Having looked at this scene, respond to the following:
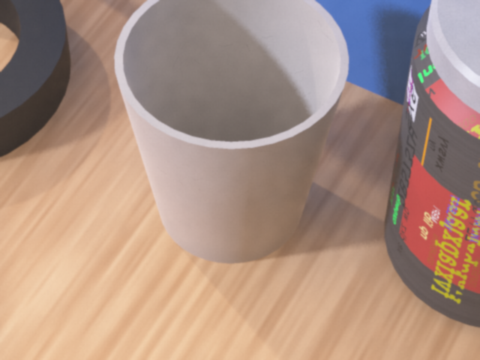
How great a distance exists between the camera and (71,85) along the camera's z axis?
1.949ft

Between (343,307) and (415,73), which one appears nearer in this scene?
(415,73)

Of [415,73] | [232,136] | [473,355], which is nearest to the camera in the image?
[415,73]

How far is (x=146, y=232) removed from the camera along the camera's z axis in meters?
0.547

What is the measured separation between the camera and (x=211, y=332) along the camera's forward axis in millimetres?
519

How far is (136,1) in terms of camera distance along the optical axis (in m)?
0.625

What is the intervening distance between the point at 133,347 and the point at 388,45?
16.6 centimetres

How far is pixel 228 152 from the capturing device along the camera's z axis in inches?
18.18

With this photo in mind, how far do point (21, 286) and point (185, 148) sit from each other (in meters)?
0.108

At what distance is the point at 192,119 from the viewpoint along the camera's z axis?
55.1cm

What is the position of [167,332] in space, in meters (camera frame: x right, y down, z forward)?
(-0.028, 0.059, 0.519)

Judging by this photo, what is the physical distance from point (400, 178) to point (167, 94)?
10.0 cm

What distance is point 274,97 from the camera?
21.35 inches

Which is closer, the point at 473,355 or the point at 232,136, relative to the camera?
the point at 473,355

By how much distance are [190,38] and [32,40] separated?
0.088m

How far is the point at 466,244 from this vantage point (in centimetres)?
47.8

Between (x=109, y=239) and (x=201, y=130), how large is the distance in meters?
0.059

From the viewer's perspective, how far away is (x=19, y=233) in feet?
1.792

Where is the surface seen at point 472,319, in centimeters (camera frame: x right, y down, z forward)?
(8.8, 5.3, 51.1)

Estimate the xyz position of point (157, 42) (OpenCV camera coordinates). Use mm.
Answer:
(-31, -52, 513)

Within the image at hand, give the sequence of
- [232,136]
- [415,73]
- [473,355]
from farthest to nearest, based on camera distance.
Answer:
[232,136] > [473,355] > [415,73]

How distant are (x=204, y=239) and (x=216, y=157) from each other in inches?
2.61

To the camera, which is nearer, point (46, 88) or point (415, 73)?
point (415, 73)
